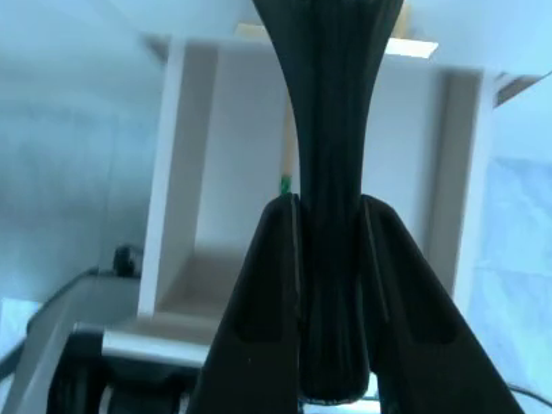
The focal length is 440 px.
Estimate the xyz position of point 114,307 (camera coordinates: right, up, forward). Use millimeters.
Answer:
(-286, -180, 794)

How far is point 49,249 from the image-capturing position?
1082 mm

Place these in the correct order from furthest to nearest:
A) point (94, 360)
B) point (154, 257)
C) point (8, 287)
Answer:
1. point (8, 287)
2. point (94, 360)
3. point (154, 257)

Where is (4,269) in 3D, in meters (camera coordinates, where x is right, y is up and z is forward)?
(-0.663, -0.155, 1.104)

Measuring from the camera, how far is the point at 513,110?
54.3cm

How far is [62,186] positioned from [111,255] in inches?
7.72

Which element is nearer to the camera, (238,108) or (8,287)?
(238,108)

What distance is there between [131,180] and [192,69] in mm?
561

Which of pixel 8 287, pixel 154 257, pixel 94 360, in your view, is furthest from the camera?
pixel 8 287

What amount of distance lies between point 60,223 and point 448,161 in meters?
0.903

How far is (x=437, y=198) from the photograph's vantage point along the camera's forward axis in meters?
0.567

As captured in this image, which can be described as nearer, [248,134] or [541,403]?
[248,134]

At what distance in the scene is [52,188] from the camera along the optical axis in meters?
1.061

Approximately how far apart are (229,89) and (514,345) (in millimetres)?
851

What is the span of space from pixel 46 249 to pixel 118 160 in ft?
0.943

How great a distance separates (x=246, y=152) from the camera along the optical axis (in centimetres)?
64.1

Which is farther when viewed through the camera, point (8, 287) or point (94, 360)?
point (8, 287)

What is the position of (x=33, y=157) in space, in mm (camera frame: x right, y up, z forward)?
(-564, 115, 1056)

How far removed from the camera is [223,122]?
2.067ft

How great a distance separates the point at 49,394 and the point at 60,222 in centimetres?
40.9

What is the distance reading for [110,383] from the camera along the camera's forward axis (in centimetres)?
83.0

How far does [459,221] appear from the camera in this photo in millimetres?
476

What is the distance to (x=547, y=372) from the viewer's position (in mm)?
967
